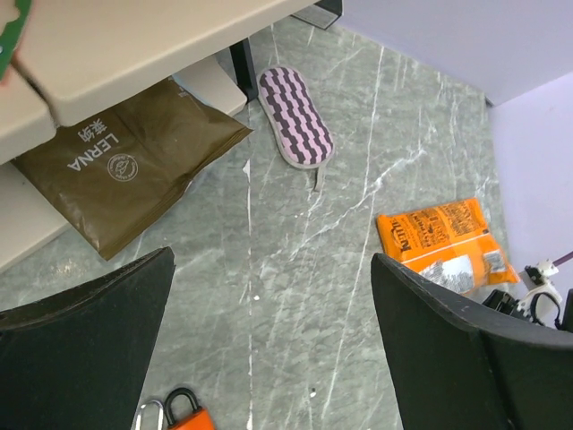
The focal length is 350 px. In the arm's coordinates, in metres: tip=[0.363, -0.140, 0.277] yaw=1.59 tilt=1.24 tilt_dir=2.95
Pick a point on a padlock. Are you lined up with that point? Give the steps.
Padlock: at (198, 416)
Going straight down, the gripper lands at: (149, 295)
Gap right in the image ≈ 0.058 m
Gap up in the image ≈ -0.116 m
Image right, in the arm's axes = (cos(yaw), sin(yaw)) = (cos(1.59), sin(1.59)) = (-0.019, 1.000)
Image up, in the arm's axes = (-sin(yaw), cos(yaw)) = (-1.000, -0.019)
Move = gap right × image right + gap up × image up = 0.058 × (-0.019, 1.000) + (-0.116) × (-1.000, -0.019) = (0.115, 0.060) m
New position = tip + move = (0.363, -0.140) + (0.115, 0.060) = (0.478, -0.080) m
Length of the move = √(0.115² + 0.060²) = 0.130 m
Lined up (within 0.02 m)? 0.130 ≥ 0.02, so no
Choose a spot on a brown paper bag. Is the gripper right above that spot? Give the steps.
Brown paper bag: at (112, 172)
Going straight down, the gripper lands at: (149, 295)
Gap right in the image ≈ -0.057 m
Gap up in the image ≈ 0.105 m
Image right, in the arm's axes = (cos(yaw), sin(yaw)) = (cos(1.59), sin(1.59)) = (-0.019, 1.000)
Image up, in the arm's axes = (-sin(yaw), cos(yaw)) = (-1.000, -0.019)
Move = gap right × image right + gap up × image up = -0.057 × (-0.019, 1.000) + 0.105 × (-1.000, -0.019) = (-0.104, -0.059) m
New position = tip + move = (0.363, -0.140) + (-0.104, -0.059) = (0.259, -0.199) m
Length of the move = √((-0.104)² + (-0.059)²) = 0.120 m
Lined up (within 0.02 m)? 0.120 ≥ 0.02, so no
